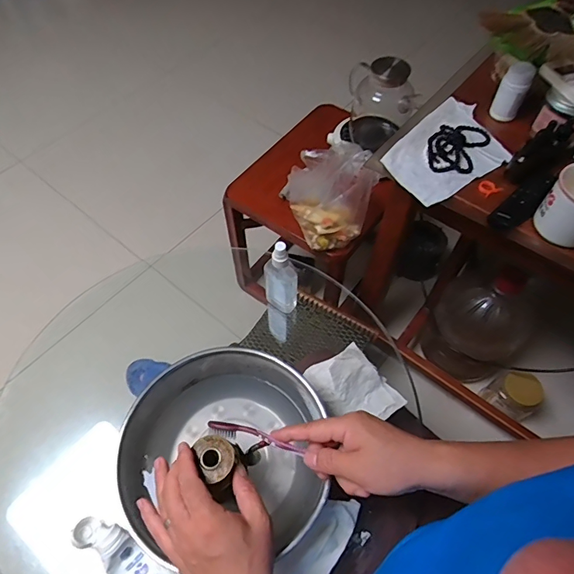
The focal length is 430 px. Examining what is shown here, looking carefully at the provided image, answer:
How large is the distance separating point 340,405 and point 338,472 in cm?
17.9

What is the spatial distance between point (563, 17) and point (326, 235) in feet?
1.78

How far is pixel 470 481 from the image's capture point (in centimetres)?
39.9

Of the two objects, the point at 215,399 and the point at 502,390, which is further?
the point at 502,390

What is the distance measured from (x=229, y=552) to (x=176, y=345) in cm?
105.9

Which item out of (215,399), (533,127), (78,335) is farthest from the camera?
(78,335)

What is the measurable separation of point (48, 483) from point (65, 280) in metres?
0.80

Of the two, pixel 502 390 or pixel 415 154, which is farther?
pixel 502 390

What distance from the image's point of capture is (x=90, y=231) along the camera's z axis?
5.289ft

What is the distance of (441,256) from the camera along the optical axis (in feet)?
4.56

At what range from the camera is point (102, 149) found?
2133mm

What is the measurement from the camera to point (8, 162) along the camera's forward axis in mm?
1720

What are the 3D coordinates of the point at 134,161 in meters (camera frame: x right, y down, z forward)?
(-0.737, -0.604, 2.096)

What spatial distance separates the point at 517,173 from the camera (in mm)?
702

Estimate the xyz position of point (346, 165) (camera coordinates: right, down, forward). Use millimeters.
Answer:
(113, -231, 827)

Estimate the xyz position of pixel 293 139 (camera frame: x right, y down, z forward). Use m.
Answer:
(0.017, -0.374, 1.102)

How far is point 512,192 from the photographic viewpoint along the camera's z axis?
690 millimetres

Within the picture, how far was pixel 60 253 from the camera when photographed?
1.72 meters

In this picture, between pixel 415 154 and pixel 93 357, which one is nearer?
pixel 415 154

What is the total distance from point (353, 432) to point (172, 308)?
107.8 cm

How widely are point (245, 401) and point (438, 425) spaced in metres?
0.79

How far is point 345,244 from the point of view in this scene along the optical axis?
3.102ft

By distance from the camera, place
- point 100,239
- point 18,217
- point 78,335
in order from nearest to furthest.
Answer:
point 78,335
point 100,239
point 18,217
